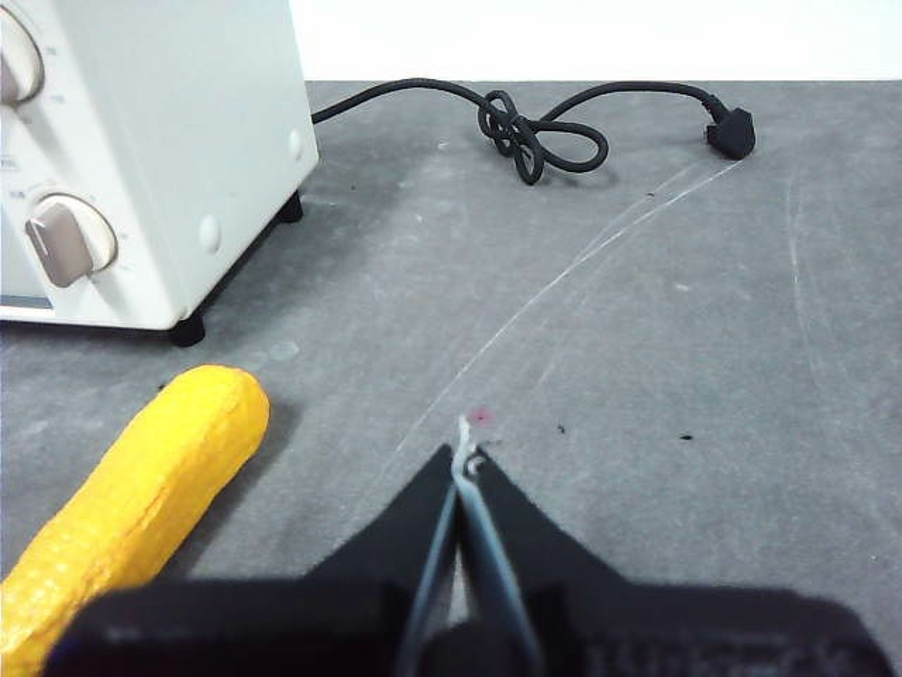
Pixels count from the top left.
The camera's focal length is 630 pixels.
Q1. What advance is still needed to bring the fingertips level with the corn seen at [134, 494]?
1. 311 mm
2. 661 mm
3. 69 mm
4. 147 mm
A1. 3. 69 mm

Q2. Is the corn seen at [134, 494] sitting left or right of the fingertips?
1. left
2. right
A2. 1. left

